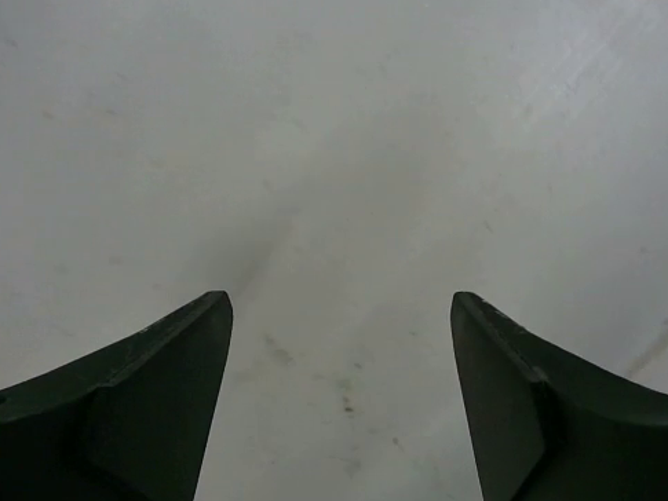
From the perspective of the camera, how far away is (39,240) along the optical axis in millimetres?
234

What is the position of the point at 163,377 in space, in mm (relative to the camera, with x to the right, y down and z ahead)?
(-32, 24, 102)

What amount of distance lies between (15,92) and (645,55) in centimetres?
25.4

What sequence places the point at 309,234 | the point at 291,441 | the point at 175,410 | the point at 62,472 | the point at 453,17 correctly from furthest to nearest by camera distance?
the point at 291,441 → the point at 309,234 → the point at 453,17 → the point at 175,410 → the point at 62,472

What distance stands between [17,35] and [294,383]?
18.9cm

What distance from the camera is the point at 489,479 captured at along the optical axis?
4.29 inches

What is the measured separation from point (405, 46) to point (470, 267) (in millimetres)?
103

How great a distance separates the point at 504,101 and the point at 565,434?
0.18 m

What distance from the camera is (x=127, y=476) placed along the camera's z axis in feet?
0.29

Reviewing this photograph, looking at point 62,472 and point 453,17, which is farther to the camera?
point 453,17

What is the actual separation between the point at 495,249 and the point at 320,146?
0.09 m

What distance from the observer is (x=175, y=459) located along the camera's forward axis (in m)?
0.11

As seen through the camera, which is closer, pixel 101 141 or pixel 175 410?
pixel 175 410

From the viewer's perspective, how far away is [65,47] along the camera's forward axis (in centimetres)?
20.5

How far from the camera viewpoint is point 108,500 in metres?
0.08

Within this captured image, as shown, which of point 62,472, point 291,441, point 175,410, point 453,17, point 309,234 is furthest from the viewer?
point 291,441

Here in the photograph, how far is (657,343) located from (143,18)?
0.924ft

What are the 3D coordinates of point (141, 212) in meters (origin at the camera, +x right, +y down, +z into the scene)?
(-0.082, -0.016, 0.231)

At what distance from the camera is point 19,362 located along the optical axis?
0.26m

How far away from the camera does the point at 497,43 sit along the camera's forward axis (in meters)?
0.21

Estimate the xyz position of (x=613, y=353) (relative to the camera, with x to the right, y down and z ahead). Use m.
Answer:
(0.144, 0.053, 0.270)

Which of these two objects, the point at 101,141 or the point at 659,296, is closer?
the point at 101,141

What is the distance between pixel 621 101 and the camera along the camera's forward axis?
0.22 meters
